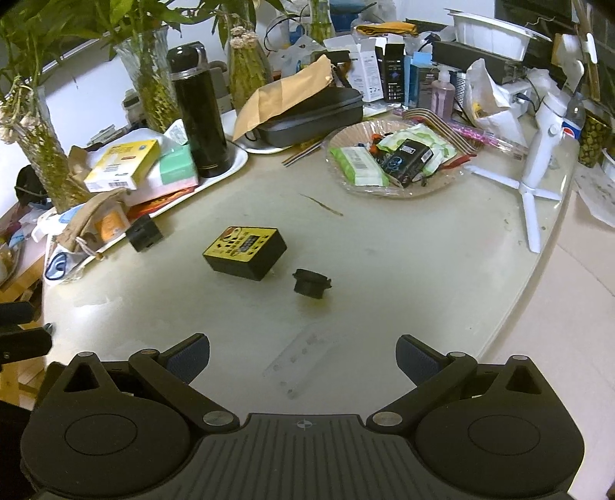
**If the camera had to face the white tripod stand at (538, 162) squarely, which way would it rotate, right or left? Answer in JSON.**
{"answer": "right"}

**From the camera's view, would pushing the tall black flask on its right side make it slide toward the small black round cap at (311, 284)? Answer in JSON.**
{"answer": "no"}

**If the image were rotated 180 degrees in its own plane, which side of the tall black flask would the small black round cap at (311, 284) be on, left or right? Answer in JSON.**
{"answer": "left"}

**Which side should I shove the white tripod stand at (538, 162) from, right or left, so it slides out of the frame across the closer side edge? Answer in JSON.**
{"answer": "left"}

